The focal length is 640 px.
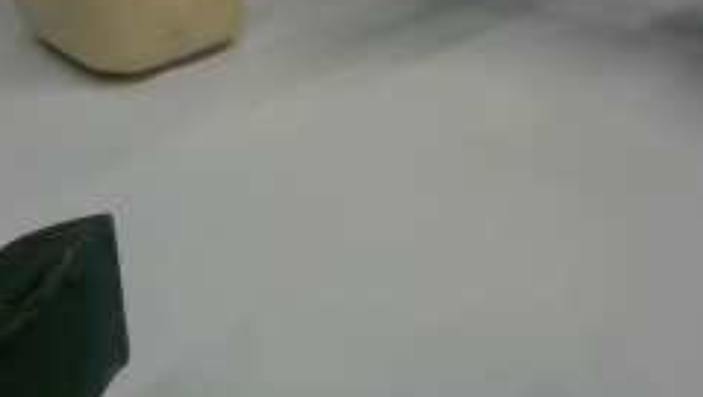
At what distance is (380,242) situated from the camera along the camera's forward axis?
0.711 feet

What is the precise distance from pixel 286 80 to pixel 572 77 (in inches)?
5.59

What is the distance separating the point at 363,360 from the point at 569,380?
5.9cm

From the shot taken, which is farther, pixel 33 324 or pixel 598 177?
pixel 598 177

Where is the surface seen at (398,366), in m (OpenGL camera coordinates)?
(0.013, -0.047, -0.178)

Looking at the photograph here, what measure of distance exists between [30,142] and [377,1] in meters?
0.208

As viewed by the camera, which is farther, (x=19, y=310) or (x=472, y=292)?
(x=472, y=292)

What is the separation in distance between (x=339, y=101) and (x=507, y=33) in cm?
12.3

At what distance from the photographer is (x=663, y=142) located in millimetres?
277

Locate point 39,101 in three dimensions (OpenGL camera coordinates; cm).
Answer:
(-12.8, 4.0, -26.9)

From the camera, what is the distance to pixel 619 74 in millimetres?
325

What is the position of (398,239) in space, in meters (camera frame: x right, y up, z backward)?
(0.016, -0.014, -0.218)

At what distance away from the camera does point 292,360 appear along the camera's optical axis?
0.582ft

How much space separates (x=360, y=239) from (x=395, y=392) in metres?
0.060

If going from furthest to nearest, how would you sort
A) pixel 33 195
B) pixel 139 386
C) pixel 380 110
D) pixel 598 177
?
pixel 380 110 → pixel 598 177 → pixel 33 195 → pixel 139 386

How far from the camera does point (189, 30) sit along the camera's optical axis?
289 mm

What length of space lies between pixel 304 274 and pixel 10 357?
5.52 inches

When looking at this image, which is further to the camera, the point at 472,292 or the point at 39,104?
the point at 39,104

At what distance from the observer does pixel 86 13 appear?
0.260 m

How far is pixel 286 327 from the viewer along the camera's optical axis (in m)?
0.186

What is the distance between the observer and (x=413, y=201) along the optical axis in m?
0.234

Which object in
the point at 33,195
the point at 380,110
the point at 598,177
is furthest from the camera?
the point at 380,110

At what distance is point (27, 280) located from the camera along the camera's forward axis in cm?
7.1
